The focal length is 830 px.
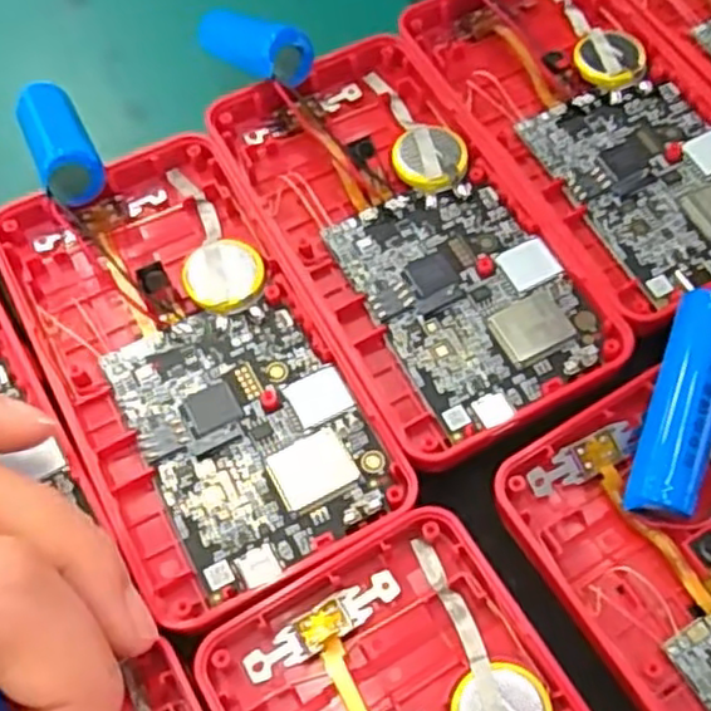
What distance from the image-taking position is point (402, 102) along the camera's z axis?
0.243 m

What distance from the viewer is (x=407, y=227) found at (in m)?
0.216

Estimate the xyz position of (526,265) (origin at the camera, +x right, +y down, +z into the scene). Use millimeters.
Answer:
(44, -23, 209)

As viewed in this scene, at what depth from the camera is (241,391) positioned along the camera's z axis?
0.198m

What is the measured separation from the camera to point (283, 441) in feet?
0.624

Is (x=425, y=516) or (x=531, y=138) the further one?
(x=531, y=138)

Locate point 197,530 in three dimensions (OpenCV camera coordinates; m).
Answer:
(-0.034, 0.038, 0.182)

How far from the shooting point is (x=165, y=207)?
0.229 m

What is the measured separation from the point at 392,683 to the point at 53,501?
0.076m

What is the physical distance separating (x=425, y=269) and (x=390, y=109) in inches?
2.33

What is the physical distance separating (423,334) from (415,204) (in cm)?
3.9

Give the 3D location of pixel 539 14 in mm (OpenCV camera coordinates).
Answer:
(56, -103, 256)

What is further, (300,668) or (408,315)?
(408,315)

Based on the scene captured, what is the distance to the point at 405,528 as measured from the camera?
6.91 inches

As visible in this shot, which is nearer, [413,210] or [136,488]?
[136,488]

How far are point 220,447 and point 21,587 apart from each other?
6.4 centimetres

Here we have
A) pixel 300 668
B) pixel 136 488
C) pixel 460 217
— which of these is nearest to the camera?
pixel 300 668

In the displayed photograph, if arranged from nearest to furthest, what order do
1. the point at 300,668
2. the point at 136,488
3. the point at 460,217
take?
the point at 300,668 < the point at 136,488 < the point at 460,217

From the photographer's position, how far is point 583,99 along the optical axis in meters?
0.233

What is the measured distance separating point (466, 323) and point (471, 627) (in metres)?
0.073

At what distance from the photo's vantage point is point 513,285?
0.206 meters

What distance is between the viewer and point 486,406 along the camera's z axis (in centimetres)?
19.1

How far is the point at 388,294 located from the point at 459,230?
0.089ft
